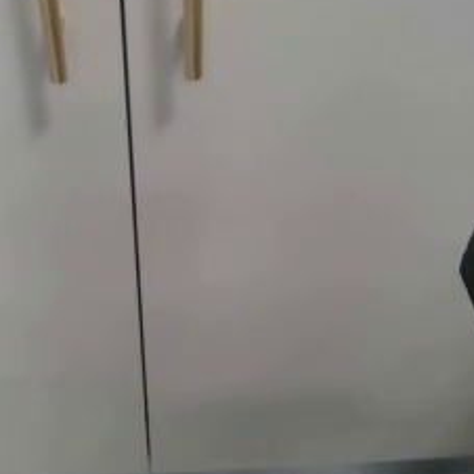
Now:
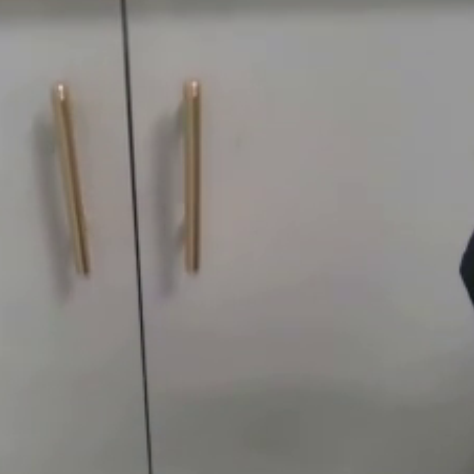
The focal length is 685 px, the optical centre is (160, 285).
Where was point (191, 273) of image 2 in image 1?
[192, 82]
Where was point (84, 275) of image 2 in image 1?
[61, 84]
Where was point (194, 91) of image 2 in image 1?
out of view
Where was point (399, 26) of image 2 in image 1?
out of view
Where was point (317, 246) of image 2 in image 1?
[345, 53]
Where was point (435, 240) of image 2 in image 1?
out of view
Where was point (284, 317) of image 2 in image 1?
[302, 158]
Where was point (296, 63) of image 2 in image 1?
out of view
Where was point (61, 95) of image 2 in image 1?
out of view
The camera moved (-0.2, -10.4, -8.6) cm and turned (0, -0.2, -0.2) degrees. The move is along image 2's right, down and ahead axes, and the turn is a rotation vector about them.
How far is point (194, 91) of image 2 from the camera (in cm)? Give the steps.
In image 1: out of view, so can't triangulate
Depth by eye ≈ 37.7 cm
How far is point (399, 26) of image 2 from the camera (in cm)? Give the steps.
In image 1: out of view, so can't triangulate
Depth by eye ≈ 37.1 cm
